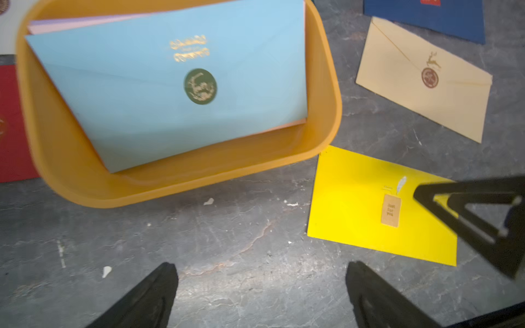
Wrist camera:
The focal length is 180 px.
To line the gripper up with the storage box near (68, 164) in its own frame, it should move 14.9 cm left and 2.4 cm up.
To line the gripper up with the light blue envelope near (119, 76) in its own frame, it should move 11.8 cm left and 8.1 cm up.
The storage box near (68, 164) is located 16.4 cm from the end effector's fingertips.
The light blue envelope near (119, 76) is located 17.8 cm from the end effector's fingertips.
